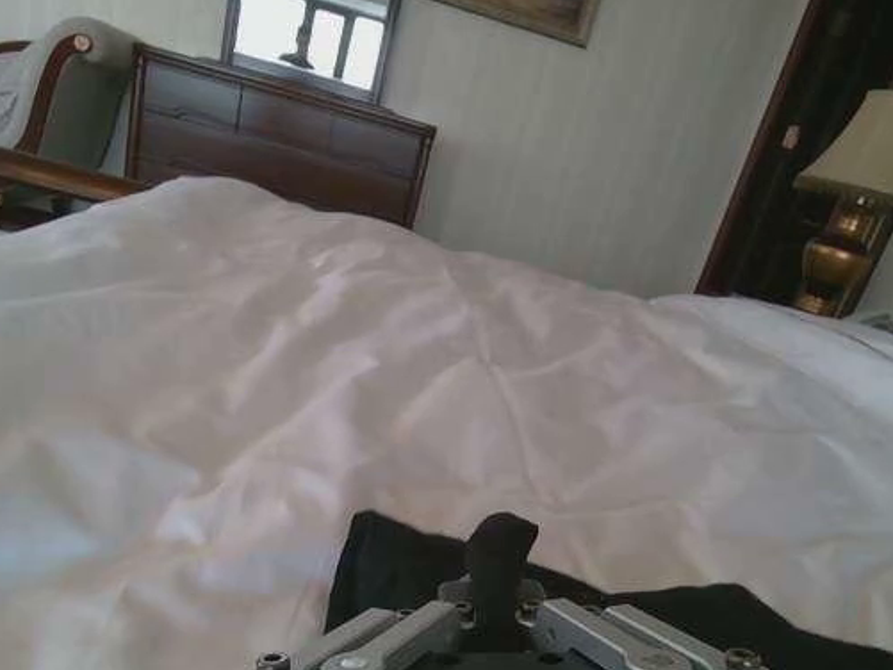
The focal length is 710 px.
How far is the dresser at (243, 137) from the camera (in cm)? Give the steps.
Real size ≈ 113.0 cm
Edges: (132, 111), (422, 179)
Apparent size = sqrt((422 - 132)^2 + (179 - 111)^2) = 298 px
Distance = focal length * real size / apparent size = 710 * 113.0 / 298 = 269.2 cm
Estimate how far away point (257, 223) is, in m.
1.135
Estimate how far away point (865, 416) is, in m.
0.962
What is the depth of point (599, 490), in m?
0.477
